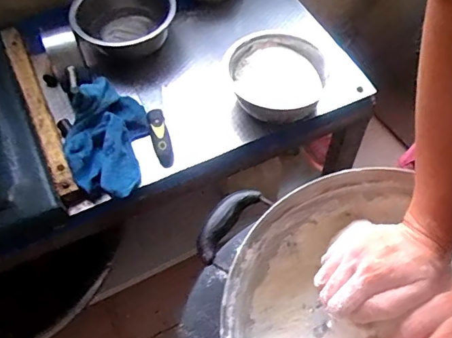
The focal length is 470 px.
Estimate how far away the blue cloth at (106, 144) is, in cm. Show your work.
Opposite edges: (100, 76), (100, 196)
Real span ≈ 19.0 cm
Apparent span = 196 - 76 = 120 px
Depth = focal length × real span / apparent span = 470 × 19.0 / 120 = 74.4 cm
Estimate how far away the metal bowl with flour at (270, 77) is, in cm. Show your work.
Opposite edges: (226, 75), (329, 75)
Real span ≈ 17.9 cm
Apparent span = 329 - 226 = 103 px
Depth = focal length × real span / apparent span = 470 × 17.9 / 103 = 81.7 cm
